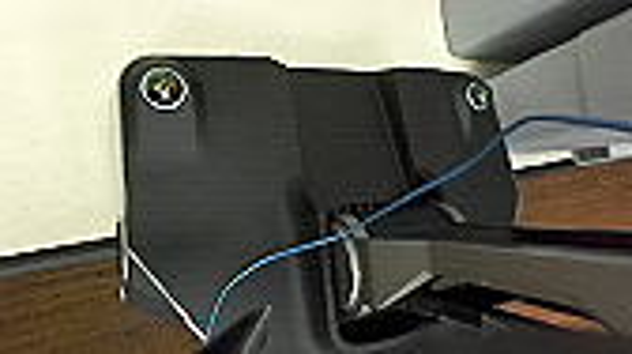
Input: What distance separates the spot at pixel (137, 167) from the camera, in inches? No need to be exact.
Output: The camera is 16 in from the spot at pixel (137, 167).
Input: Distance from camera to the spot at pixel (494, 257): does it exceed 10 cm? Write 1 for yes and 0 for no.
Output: 1
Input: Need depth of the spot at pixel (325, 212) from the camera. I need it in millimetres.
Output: I'd estimate 427 mm.
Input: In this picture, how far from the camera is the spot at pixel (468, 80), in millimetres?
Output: 634 mm, roughly.
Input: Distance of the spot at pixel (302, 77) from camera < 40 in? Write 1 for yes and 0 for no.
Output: 1
